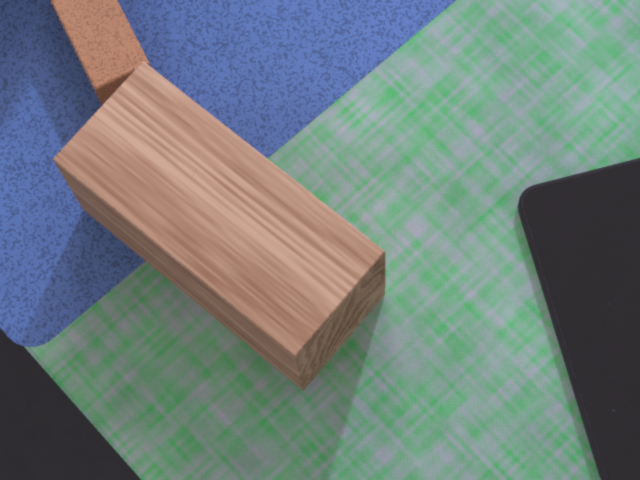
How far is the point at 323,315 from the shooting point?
66.4cm

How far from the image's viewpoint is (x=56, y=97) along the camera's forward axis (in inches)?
30.59

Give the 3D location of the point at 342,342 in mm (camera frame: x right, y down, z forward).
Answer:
(10, 48, 731)

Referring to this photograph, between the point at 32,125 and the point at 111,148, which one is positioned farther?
the point at 32,125

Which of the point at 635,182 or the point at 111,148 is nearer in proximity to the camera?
the point at 111,148

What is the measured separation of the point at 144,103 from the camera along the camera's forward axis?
2.280 feet

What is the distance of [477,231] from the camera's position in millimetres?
749

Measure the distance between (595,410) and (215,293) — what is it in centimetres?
18.4

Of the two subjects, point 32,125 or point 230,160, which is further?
point 32,125

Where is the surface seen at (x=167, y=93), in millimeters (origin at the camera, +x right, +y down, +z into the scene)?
(-68, -65, 696)

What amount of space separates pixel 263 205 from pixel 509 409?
0.500 feet

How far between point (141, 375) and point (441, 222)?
16.0 cm

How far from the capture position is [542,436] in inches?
28.34

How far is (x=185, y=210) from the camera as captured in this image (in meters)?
0.680

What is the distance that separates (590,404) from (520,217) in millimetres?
96

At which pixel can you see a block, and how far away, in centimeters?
(224, 224), 67.7 centimeters

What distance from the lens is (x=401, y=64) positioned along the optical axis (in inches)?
30.52

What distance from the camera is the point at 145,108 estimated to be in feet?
2.278
